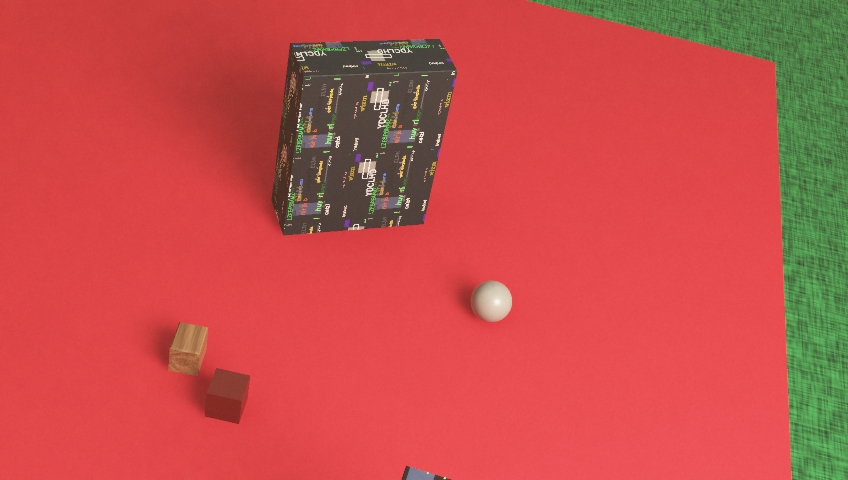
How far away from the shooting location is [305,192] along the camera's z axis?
1351mm

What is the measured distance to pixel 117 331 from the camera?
4.073 feet

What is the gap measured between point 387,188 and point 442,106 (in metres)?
0.114

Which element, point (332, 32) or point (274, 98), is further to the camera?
point (332, 32)

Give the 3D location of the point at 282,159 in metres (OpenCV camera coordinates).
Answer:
(-0.149, -0.085, 1.359)

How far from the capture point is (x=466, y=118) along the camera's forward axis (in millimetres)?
1604

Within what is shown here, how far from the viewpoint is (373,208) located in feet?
4.582

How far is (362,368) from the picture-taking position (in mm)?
1259

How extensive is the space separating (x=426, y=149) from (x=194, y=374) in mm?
345

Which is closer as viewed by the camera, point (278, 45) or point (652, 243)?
point (652, 243)

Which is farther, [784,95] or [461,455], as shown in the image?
[784,95]

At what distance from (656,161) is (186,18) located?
0.627m

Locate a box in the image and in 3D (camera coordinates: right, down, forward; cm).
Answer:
(360, 133), at (-6.5, -10.9, 131.9)

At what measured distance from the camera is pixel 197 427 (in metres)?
1.171

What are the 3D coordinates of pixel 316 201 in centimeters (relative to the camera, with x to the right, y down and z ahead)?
(-11.4, -4.1, 136.4)

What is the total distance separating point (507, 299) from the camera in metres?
1.316

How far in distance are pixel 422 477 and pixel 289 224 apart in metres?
0.500

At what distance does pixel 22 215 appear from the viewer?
1340 mm

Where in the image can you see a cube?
(227, 395)
